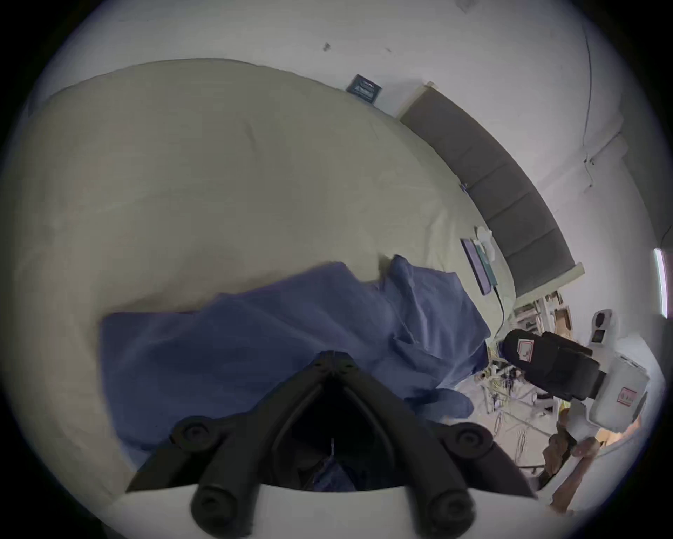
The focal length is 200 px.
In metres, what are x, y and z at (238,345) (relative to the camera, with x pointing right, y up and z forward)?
(-0.069, -0.053, 0.123)

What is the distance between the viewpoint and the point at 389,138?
534 millimetres

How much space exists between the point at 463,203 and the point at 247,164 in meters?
0.705

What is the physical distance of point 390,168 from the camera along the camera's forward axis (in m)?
0.405

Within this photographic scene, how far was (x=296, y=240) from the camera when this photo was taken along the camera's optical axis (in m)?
0.195

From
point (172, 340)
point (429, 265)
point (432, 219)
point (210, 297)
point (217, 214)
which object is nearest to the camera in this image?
point (172, 340)

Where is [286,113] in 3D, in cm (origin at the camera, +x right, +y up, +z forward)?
(-9.9, 30.8, 30.5)

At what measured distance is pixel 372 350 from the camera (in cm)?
17.9

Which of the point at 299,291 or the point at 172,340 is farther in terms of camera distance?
the point at 299,291

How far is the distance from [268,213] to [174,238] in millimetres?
95

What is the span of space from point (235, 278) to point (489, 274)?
647mm

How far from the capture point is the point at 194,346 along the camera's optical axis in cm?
10.6

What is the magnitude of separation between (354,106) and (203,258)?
76.7 centimetres

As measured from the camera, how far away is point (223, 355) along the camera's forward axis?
115 millimetres

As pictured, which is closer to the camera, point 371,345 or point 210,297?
point 210,297

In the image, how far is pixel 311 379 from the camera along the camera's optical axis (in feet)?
0.252

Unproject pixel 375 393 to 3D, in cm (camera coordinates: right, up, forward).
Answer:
(1.5, -4.8, 6.7)

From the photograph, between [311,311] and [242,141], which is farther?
[242,141]

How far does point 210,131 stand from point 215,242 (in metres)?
0.183

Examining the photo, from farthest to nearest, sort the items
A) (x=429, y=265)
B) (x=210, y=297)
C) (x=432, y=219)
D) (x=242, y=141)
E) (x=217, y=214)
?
(x=432, y=219) > (x=429, y=265) > (x=242, y=141) > (x=217, y=214) > (x=210, y=297)

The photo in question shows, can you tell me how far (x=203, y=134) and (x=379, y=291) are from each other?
0.302 meters

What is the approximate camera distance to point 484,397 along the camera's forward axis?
3.620 feet

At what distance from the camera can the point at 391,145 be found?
504 millimetres
